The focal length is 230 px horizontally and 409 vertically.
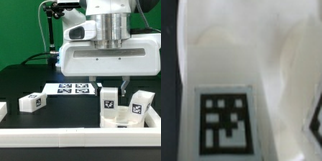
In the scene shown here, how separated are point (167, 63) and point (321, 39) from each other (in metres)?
0.10

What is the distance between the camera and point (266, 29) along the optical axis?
156 mm

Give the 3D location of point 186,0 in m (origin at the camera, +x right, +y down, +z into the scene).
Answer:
(-0.032, -0.026, 0.129)

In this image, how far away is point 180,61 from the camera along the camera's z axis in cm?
13.7

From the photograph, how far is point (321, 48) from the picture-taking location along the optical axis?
0.413 ft

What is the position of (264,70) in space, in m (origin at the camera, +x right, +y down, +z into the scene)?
(0.016, -0.004, 0.161)

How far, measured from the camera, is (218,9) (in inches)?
5.80

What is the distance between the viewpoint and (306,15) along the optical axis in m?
0.16

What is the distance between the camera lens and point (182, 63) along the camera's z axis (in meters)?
0.14

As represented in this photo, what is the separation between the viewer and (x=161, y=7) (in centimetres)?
14.3

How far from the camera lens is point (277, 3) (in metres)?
0.15

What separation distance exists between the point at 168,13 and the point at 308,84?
0.09m

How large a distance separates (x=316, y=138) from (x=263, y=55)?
0.173 feet

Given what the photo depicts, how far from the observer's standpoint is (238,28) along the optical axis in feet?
0.50

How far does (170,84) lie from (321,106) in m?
0.10

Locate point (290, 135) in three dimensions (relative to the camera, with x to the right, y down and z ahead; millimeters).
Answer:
(33, 21, 163)
